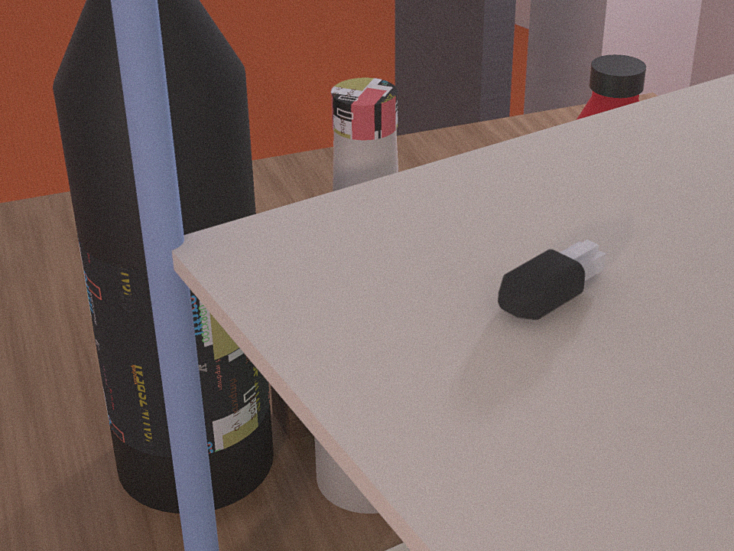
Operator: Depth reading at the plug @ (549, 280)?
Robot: Looks like 15.8 inches.
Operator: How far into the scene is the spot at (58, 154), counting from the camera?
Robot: About 116.1 inches from the camera.
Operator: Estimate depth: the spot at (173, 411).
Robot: The spot at (173, 411) sits about 19.2 inches away.
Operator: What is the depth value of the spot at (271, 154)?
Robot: Maybe 115.3 inches.
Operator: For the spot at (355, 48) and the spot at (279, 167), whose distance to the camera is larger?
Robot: The spot at (355, 48) is deeper.
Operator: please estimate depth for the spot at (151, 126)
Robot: Its depth is about 16.5 inches.
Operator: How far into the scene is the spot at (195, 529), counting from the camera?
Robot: Roughly 20.6 inches.
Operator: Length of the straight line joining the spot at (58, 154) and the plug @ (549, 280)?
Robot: They're about 105.9 inches apart.
